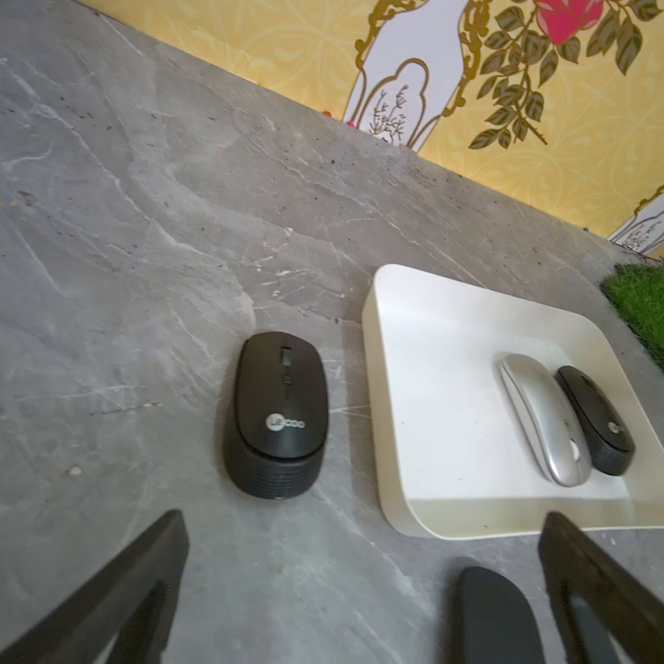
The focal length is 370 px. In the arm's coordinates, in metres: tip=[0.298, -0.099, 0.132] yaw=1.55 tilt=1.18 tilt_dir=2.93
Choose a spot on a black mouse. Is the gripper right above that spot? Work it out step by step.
Black mouse: pixel (279, 406)
Spot straight below the gripper: (252, 583)
Offset right in the image: about -0.005 m (measured in the arm's xy plane; from this camera angle, the point appears right of the landing spot)
Offset up in the image: about 0.076 m
Image right, in the arm's axes = (cos(yaw), sin(yaw)) = (cos(1.55), sin(1.55)) = (0.021, 1.000)
Image up, in the arm's axes = (-sin(yaw), cos(yaw)) = (-1.000, 0.021)
Move = offset right * image right + offset up * image up = -0.005 * (0.021, 1.000) + 0.076 * (-1.000, 0.021) = (-0.076, -0.003) m
Target = tip + move = (0.298, -0.099) + (-0.076, -0.003) = (0.222, -0.102) m
Distance to move = sqrt((-0.076)^2 + (-0.003)^2) = 0.076 m
Lined up (within 0.02 m)? 0.076 >= 0.02, so no
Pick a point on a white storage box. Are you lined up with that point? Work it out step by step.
White storage box: pixel (463, 485)
Spot straight below the gripper: (252, 583)
Offset right in the image: about 0.142 m
Offset up in the image: about 0.062 m
Image right, in the arm's axes = (cos(yaw), sin(yaw)) = (cos(1.55), sin(1.55)) = (0.021, 1.000)
Image up, in the arm's axes = (-sin(yaw), cos(yaw)) = (-1.000, 0.021)
Move = offset right * image right + offset up * image up = 0.142 * (0.021, 1.000) + 0.062 * (-1.000, 0.021) = (-0.059, 0.143) m
Target = tip + move = (0.298, -0.099) + (-0.059, 0.143) = (0.239, 0.044) m
Distance to move = sqrt((-0.059)^2 + 0.143^2) = 0.155 m
Lined up (within 0.02 m)? 0.155 >= 0.02, so no
